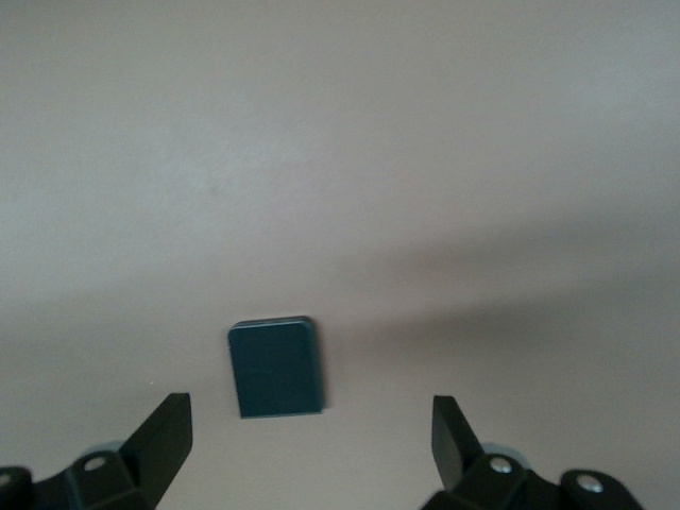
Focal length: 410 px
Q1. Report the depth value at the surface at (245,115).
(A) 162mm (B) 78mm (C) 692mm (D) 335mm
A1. (D) 335mm

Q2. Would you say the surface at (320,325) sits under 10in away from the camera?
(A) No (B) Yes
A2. (A) No

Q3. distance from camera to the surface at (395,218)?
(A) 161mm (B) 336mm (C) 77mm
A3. (B) 336mm

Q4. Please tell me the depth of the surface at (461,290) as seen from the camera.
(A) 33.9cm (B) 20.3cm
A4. (A) 33.9cm

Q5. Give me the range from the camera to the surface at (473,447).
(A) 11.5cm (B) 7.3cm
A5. (A) 11.5cm

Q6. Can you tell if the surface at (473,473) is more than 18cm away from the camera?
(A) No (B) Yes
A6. (A) No

